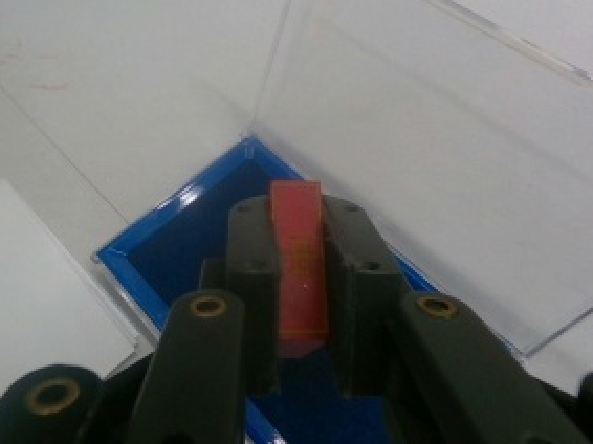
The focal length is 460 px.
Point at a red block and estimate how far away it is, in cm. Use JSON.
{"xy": [294, 197], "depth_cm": 10.4}
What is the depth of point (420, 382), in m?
0.061
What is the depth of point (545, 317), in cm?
17.4
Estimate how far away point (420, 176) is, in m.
0.206
